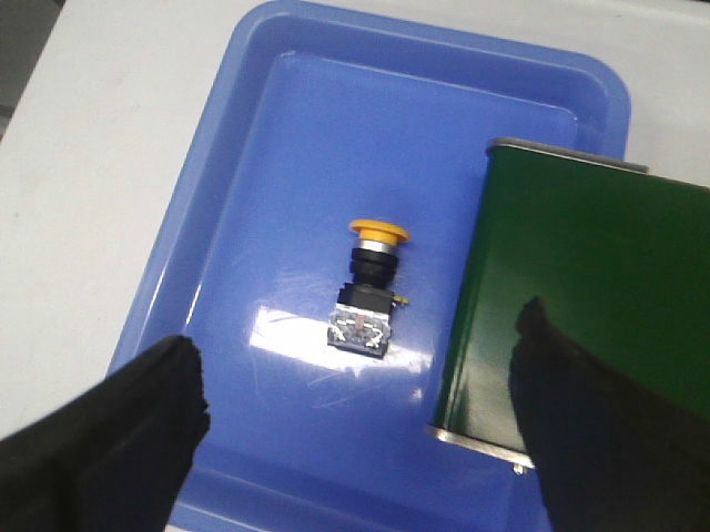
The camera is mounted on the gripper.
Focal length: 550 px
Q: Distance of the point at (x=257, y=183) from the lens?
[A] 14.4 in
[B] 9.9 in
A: [A] 14.4 in
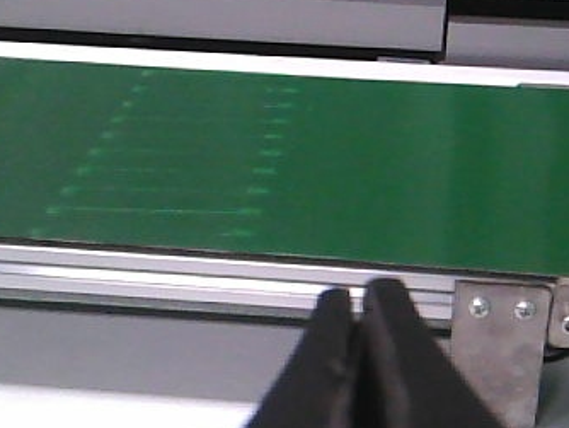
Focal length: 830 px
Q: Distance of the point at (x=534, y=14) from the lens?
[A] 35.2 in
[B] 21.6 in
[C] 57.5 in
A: [B] 21.6 in
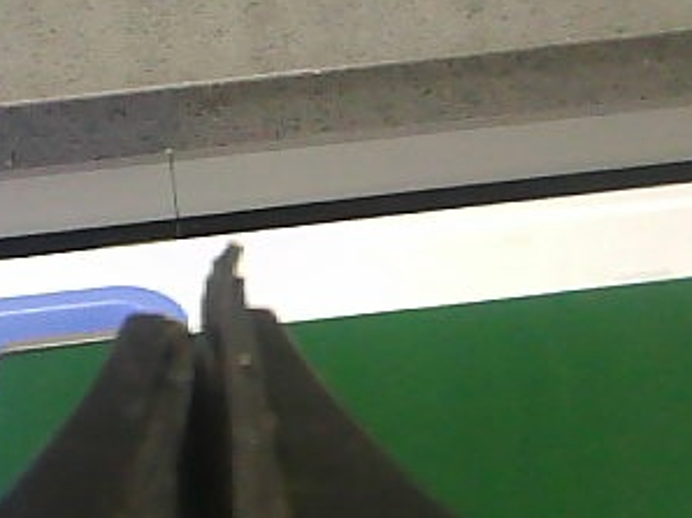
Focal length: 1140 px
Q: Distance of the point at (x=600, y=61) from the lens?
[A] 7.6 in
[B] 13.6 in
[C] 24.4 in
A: [C] 24.4 in
